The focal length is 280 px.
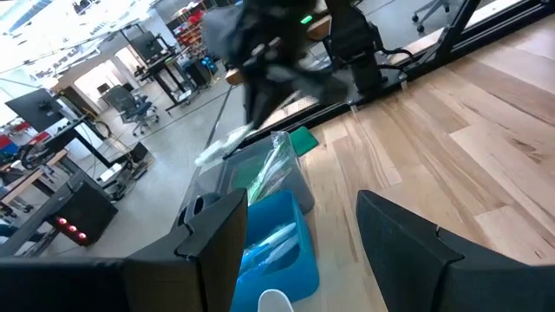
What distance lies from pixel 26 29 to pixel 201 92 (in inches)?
105.28

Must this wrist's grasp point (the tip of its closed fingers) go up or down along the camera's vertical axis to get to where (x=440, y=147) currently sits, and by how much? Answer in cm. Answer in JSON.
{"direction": "up", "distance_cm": 3.4}

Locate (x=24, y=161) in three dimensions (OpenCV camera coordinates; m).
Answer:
(-2.788, 0.034, 3.039)

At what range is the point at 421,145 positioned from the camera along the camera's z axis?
0.425 meters

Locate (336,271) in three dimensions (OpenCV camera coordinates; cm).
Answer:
(6.9, 13.6, 33.7)

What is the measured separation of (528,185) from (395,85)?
1.064ft

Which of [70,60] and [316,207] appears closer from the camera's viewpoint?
[316,207]

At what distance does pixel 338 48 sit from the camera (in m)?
0.532

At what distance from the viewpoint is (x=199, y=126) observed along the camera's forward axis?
13.748 ft

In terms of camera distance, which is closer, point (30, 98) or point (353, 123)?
point (353, 123)

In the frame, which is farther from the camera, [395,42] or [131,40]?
[131,40]

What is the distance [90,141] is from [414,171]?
14.632ft

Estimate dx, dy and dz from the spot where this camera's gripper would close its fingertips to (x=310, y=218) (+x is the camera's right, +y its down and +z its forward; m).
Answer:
(0.036, 0.073, 0.318)

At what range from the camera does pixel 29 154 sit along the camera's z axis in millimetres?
3133

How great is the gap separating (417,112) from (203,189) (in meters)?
0.416

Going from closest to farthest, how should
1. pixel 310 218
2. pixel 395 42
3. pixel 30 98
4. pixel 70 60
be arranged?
pixel 310 218 < pixel 395 42 < pixel 30 98 < pixel 70 60

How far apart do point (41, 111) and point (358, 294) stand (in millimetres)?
4274

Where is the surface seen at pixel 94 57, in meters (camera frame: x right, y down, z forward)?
(-2.970, -1.624, 4.473)

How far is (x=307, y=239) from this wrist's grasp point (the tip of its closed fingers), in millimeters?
257

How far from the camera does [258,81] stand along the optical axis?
1.039 ft

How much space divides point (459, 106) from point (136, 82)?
212.43 inches

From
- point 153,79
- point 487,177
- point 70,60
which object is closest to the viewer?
point 487,177

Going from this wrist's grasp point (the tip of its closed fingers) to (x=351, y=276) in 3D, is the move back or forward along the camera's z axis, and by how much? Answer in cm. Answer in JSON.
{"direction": "forward", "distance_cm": 21.2}

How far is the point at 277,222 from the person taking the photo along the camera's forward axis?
413 millimetres

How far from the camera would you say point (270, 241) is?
14.81 inches

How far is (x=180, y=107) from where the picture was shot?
549.1 cm

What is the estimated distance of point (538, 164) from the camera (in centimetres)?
31.0
